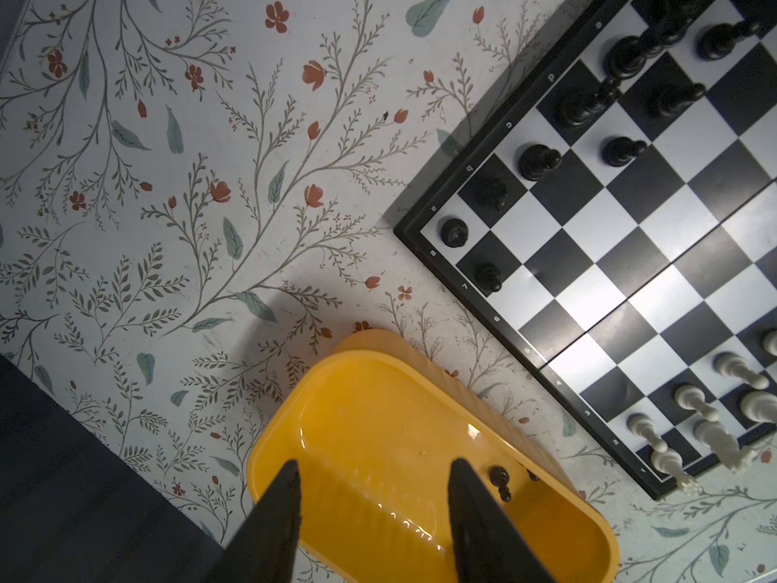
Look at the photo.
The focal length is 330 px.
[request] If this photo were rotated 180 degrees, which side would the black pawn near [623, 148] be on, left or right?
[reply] left
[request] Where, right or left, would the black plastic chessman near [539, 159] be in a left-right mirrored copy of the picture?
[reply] left
